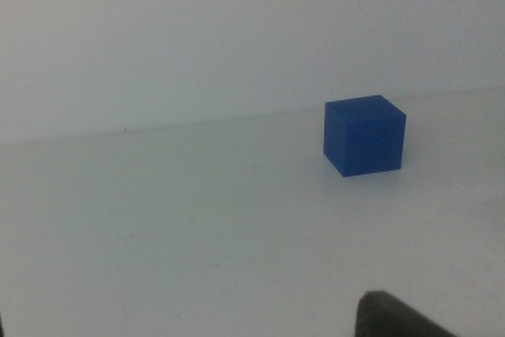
From the image, the width of the blue cube near (365, 122) is estimated at 6.8 centimetres.
As far as I can tell, the blue cube near (365, 122) is 48.1 centimetres from the camera.
